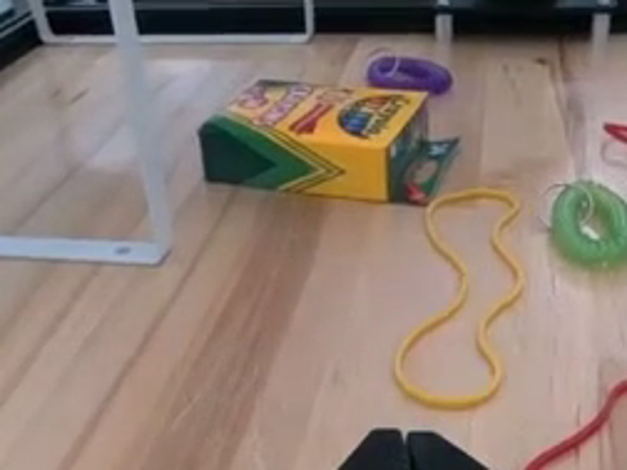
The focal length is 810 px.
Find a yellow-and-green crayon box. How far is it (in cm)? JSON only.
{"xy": [319, 140], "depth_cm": 37.1}
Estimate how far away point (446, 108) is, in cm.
46.7
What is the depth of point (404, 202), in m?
0.375
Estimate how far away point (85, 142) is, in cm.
45.4
